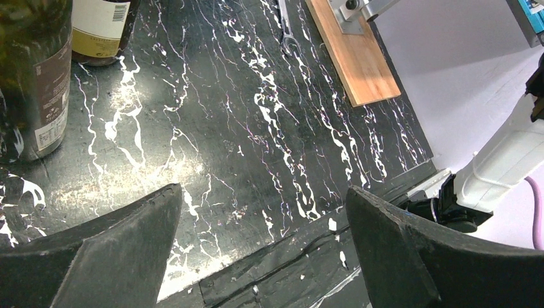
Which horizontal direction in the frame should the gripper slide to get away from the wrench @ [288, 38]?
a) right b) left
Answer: b)
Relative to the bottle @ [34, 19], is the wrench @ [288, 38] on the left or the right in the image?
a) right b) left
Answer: a)
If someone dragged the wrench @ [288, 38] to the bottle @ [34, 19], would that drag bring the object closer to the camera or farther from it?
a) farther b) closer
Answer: b)
